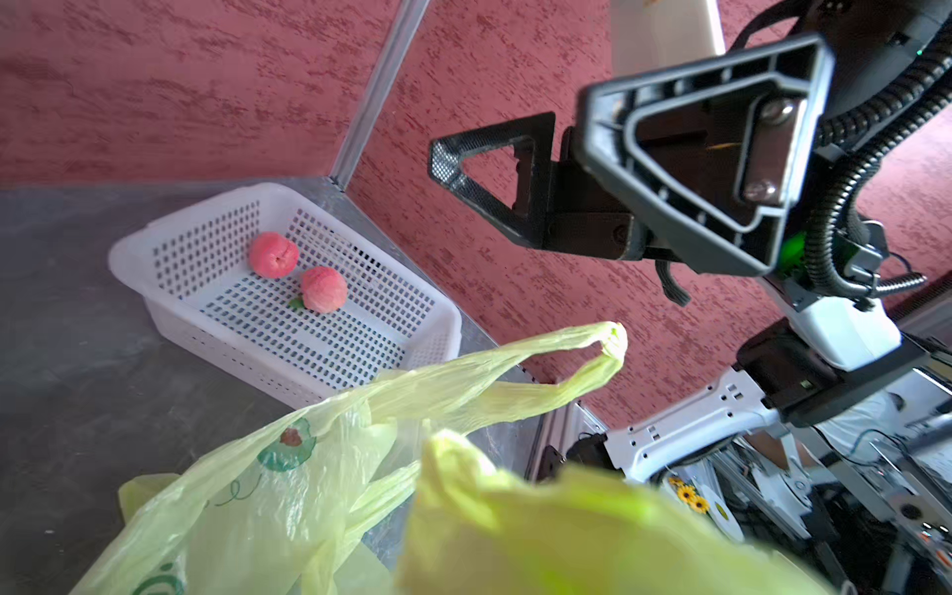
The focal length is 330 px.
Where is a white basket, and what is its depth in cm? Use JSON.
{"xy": [130, 251], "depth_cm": 30.5}
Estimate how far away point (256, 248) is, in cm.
46.8
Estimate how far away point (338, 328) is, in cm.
52.4
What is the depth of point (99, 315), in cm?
35.0
